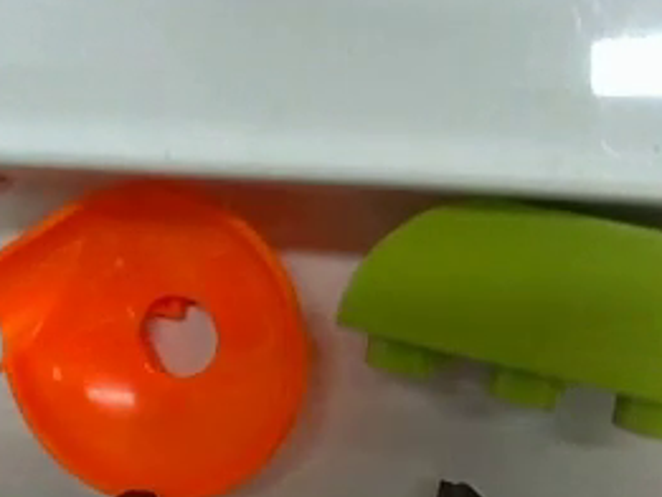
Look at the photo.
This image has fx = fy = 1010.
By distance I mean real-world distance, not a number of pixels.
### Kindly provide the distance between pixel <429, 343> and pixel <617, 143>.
4.5 centimetres

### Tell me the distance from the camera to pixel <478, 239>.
11.8 centimetres

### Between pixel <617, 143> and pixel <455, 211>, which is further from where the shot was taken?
Pixel <617, 143>

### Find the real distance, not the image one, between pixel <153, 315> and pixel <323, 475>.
3.7 centimetres

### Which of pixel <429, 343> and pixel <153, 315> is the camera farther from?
Pixel <153, 315>

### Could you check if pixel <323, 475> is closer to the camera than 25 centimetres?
Yep

